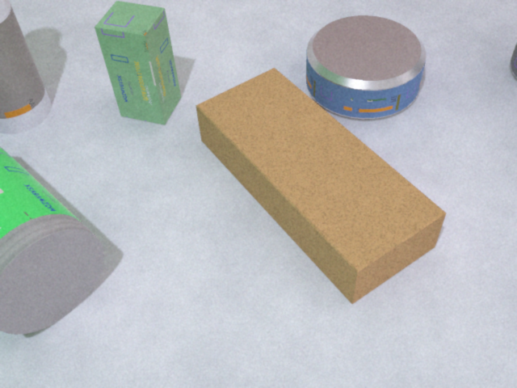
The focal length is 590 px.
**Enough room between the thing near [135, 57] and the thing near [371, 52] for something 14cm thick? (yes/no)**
no

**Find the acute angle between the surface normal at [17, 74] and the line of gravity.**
90 degrees

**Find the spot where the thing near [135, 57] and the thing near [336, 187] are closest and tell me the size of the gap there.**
3cm

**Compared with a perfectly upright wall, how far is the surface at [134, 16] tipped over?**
90 degrees

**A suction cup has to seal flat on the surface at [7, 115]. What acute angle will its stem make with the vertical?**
89 degrees

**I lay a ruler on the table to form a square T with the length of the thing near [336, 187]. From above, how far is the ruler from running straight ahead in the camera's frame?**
55 degrees

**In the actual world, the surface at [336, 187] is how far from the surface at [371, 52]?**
13cm

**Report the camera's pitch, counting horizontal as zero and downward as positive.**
50 degrees

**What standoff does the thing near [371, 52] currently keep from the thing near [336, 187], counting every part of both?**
2cm

